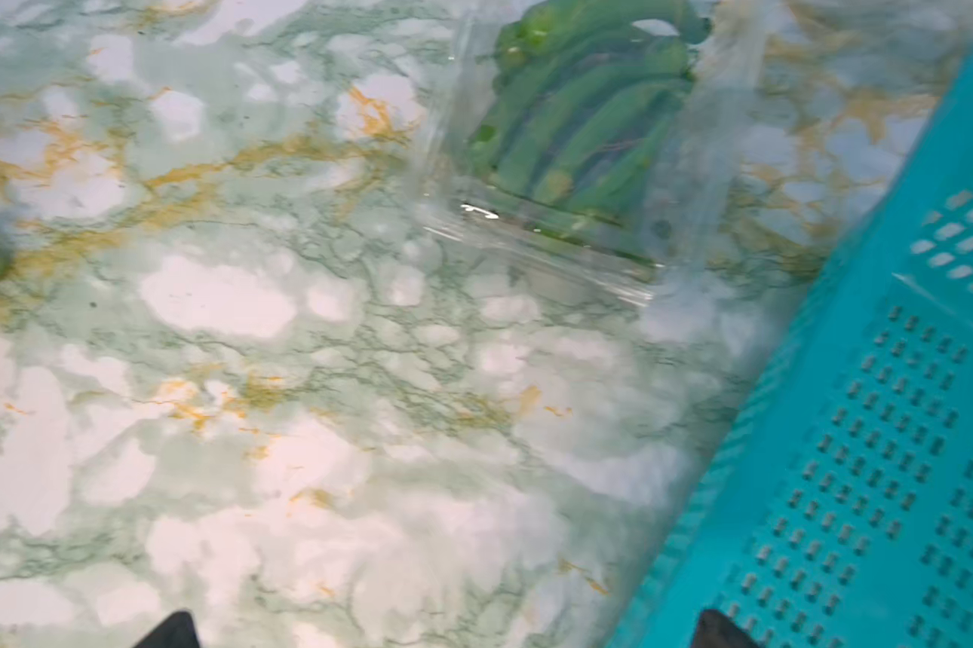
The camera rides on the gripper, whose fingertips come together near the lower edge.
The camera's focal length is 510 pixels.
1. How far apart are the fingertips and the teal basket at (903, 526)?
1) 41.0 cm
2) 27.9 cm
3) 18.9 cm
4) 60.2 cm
2
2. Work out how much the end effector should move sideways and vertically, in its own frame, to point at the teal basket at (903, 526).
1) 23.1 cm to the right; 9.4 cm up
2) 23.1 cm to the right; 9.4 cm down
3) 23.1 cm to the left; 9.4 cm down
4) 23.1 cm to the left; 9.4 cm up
2
